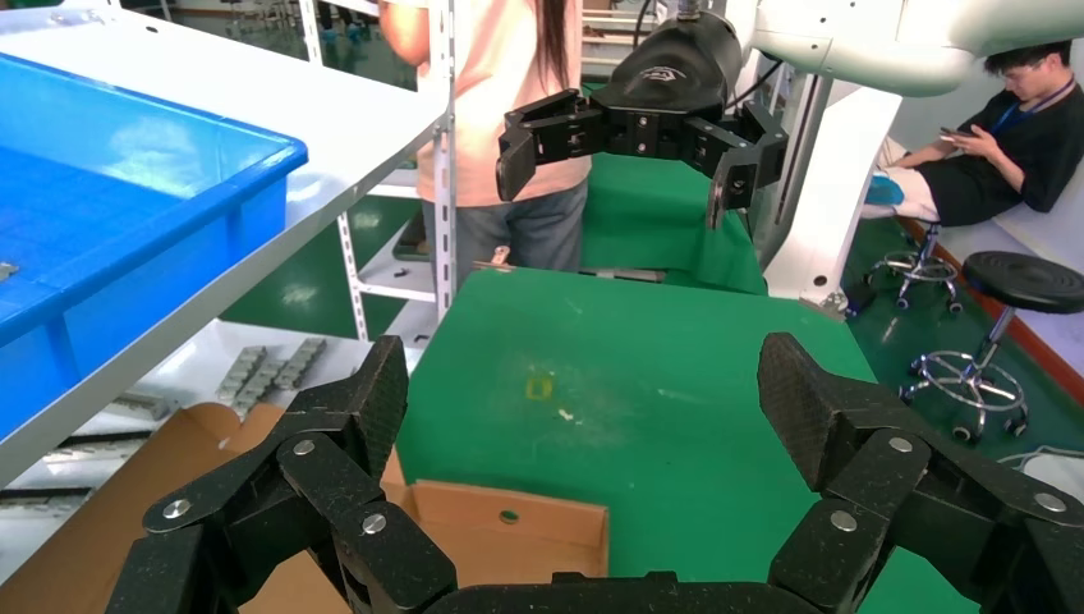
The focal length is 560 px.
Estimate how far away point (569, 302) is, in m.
0.843
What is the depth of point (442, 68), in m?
0.690
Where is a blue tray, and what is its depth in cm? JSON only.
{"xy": [145, 182], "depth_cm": 42.7}
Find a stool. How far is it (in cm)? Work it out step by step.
Location: (1033, 284)
Endpoints: (965, 403), (1036, 257)
Size in the image = sqrt((1036 - 965)**2 + (403 - 257)**2) = 162 px
True size ~ 52.2 cm
Depth = focal length * true size / size in the image = 560 * 52.2 / 162 = 180.4 cm
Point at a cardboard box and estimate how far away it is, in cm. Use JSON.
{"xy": [513, 536], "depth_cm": 51.1}
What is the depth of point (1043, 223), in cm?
205.5
